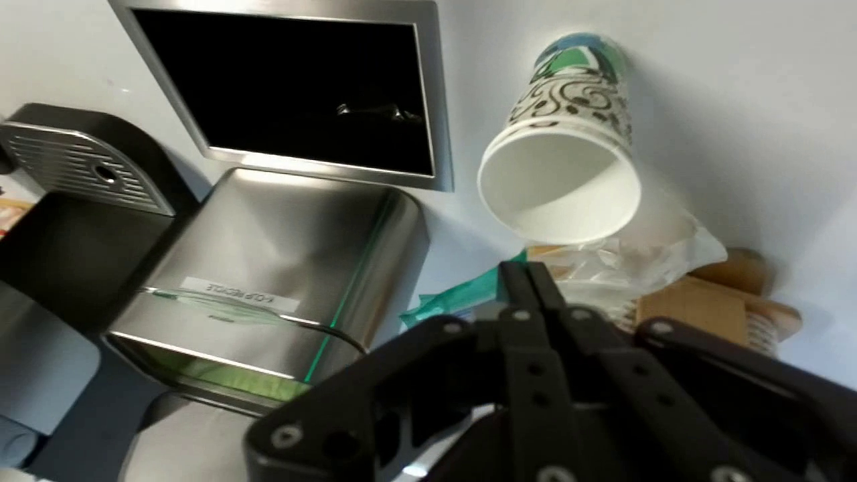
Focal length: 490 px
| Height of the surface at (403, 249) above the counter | 0.053 meters |
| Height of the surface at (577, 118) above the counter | 0.110 meters |
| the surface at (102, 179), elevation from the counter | 0.045 meters |
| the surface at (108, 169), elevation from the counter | 0.045 meters |
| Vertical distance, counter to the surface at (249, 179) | 0.021 meters |
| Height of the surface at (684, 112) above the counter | 0.000 meters |
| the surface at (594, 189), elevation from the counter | 0.090 meters |
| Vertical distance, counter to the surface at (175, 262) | 0.139 meters |
